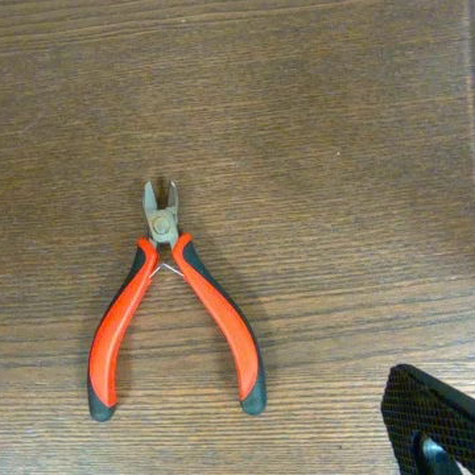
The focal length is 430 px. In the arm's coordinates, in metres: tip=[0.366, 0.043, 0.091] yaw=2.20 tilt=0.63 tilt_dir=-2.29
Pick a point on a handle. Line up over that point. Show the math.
Handle: pixel (228, 317)
Spot straight below the gripper: (217, 349)
Error right in the image ≈ 0.006 m
Error up in the image ≈ 0.015 m
Image right, in the arm's axes = (cos(yaw), sin(yaw)) = (cos(2.20), sin(2.20)) = (-0.589, 0.808)
Image up, in the arm's axes = (-sin(yaw), cos(yaw)) = (-0.808, -0.589)
Move = error right × image right + error up × image up = 0.006 × (-0.589, 0.808) + 0.015 × (-0.808, -0.589) = (-0.016, -0.004) m
Target = tip + move = (0.366, 0.043) + (-0.016, -0.004) = (0.350, 0.039) m
Length of the move = √((-0.016)² + (-0.004)²) = 0.016 m
Lined up to begin with (within 0.02 m)? 0.016 < 0.02, so yes
